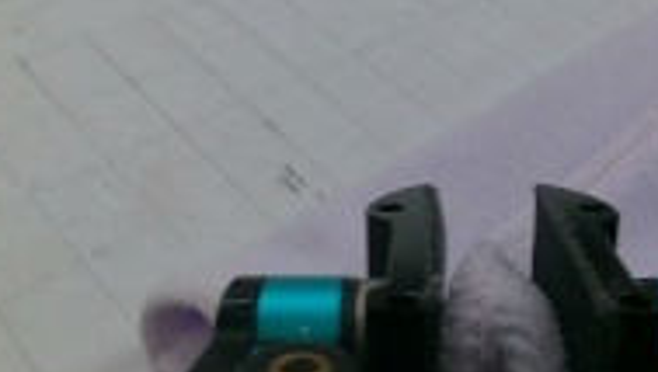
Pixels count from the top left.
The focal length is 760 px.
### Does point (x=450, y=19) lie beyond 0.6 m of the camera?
No.

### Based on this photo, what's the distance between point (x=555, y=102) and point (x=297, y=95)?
0.076 m.

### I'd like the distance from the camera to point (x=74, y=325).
0.159 m.

